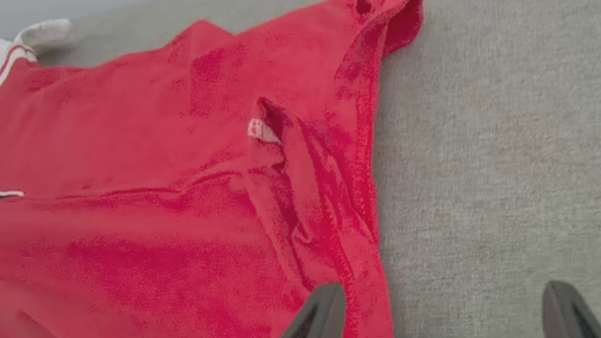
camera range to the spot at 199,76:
274 millimeters
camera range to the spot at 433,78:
232 millimeters
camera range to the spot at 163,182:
246 millimeters
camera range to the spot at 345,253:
175 millimeters
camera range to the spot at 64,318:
218 millimeters
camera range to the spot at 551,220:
165 millimeters
